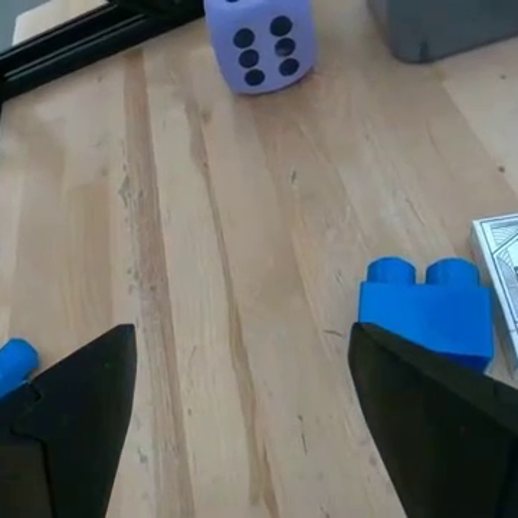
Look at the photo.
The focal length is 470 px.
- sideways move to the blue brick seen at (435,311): 4.5 inches right.
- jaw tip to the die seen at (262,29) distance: 12.5 inches.
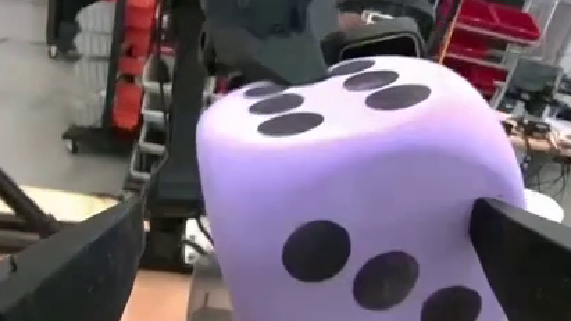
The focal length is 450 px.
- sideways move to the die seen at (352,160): 0.4 inches right.
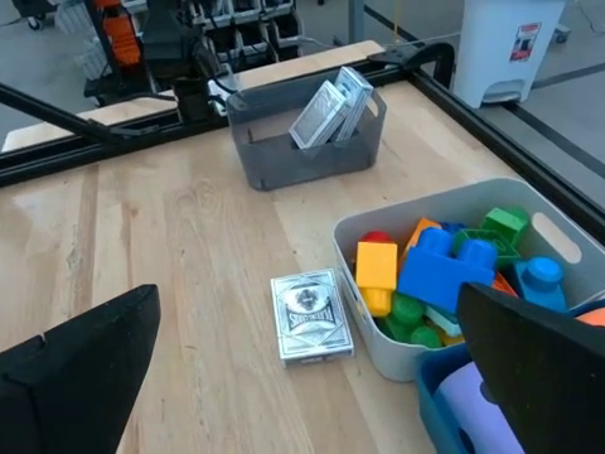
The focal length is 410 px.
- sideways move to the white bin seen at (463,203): 7.1 inches right.
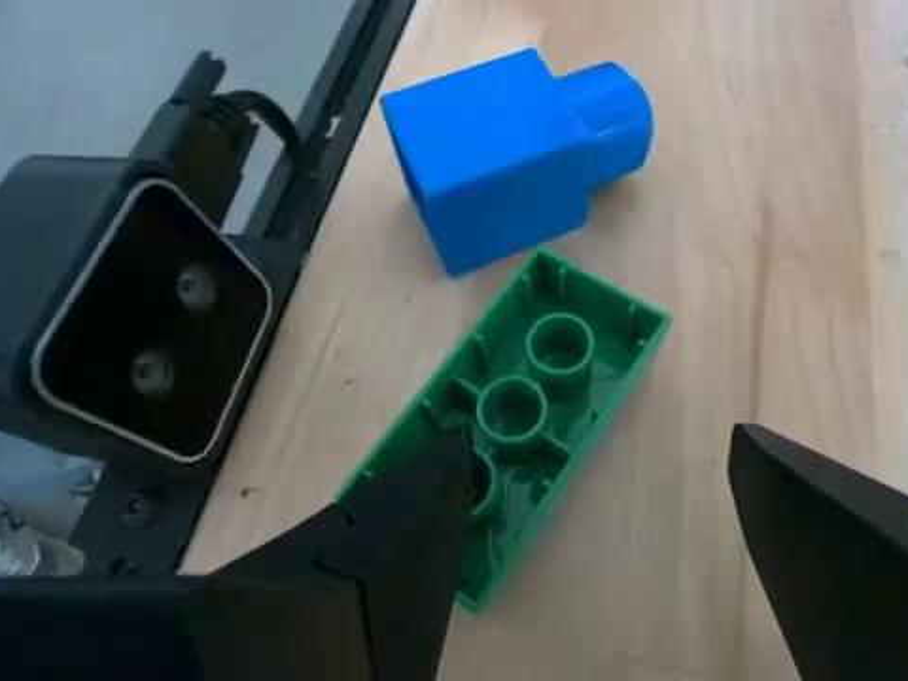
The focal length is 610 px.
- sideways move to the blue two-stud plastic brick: 0.6 inches left.
